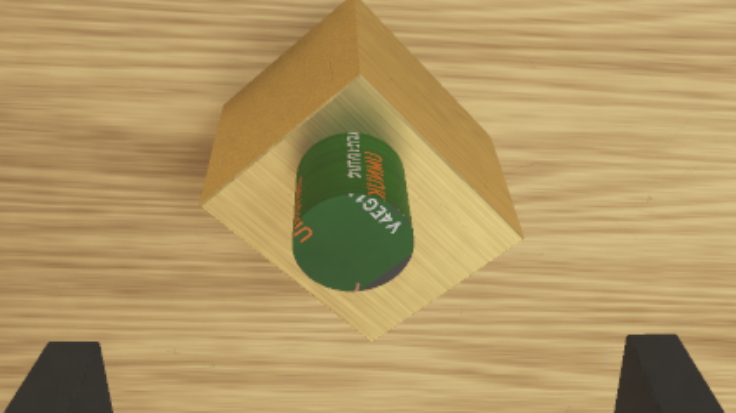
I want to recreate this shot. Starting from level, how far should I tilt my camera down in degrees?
55 deg.
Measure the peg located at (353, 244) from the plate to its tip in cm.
2.5 cm.
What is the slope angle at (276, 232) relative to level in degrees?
0 deg.
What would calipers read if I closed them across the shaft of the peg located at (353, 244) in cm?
2.6 cm.
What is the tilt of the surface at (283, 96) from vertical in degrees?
0 deg.
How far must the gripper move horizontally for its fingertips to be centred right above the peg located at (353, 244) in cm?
2.4 cm.
